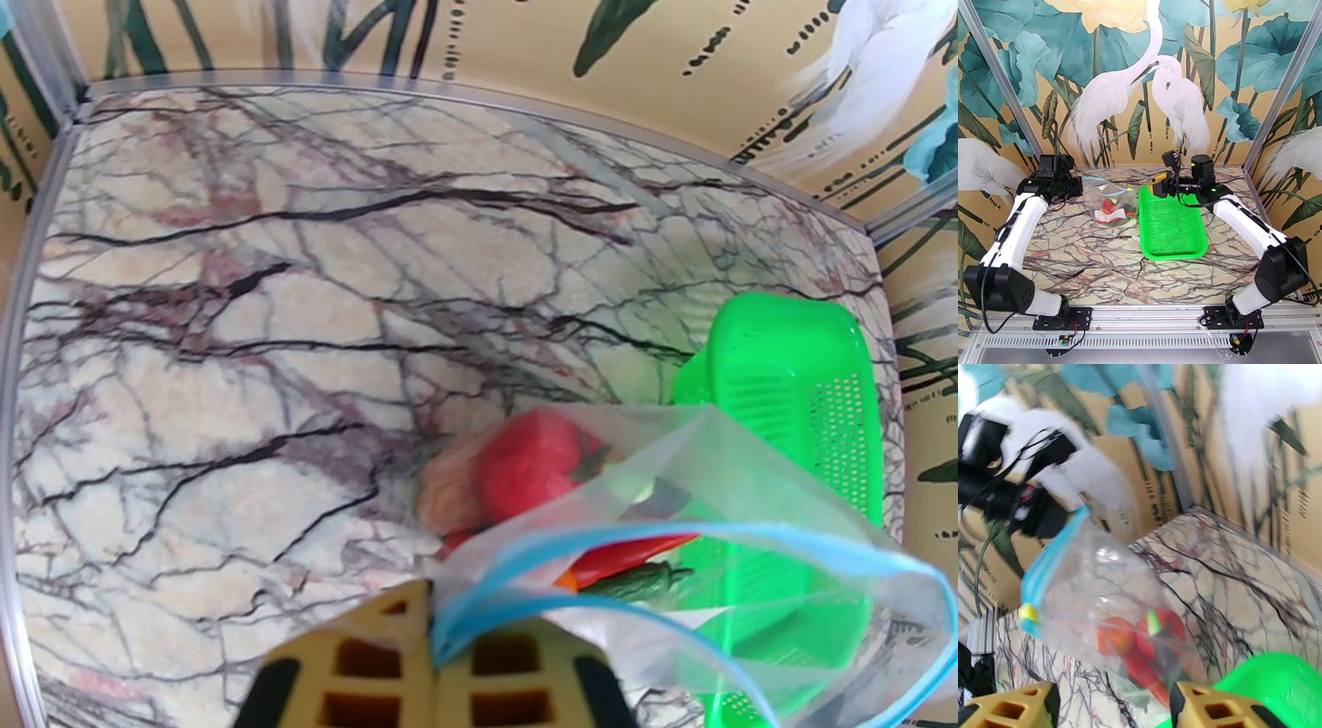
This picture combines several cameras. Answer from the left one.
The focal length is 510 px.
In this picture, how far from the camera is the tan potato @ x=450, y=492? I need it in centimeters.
Maybe 33.2 centimeters.
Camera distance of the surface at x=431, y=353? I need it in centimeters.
About 35.8 centimeters from the camera.
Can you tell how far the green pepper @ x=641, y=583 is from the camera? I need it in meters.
It's about 0.304 meters away.
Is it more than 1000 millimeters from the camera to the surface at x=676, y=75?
No
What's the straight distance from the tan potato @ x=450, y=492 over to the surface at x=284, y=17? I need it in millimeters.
The distance is about 406 millimeters.
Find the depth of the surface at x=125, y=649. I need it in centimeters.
Depth: 25.7 centimeters.
